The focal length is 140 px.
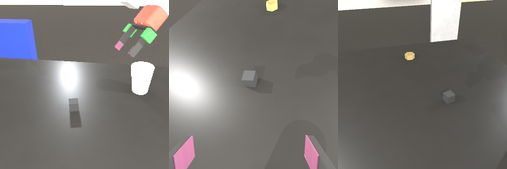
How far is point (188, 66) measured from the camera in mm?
412

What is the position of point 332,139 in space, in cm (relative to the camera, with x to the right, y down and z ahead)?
(13.4, 9.4, 22.4)

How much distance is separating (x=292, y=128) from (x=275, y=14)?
1.259 ft

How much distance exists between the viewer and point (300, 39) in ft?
1.211

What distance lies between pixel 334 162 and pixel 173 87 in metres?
0.397

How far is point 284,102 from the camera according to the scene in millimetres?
281

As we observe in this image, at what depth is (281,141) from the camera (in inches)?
9.51

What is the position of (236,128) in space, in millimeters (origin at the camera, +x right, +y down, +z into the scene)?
(-34, 89, 274)

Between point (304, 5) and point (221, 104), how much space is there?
1.394ft

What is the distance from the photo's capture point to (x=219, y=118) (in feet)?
0.970

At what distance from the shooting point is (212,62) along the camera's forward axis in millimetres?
399

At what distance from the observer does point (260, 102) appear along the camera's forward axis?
29.3 cm

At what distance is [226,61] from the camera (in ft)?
1.275

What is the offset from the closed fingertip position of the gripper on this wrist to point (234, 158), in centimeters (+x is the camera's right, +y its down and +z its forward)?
(-3.1, 8.1, 12.9)

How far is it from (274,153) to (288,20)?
0.386 meters

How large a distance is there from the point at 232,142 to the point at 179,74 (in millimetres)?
262

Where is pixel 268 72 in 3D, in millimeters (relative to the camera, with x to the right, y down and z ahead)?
(38, -30, 333)

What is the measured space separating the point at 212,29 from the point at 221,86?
0.258m

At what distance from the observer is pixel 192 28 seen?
526mm
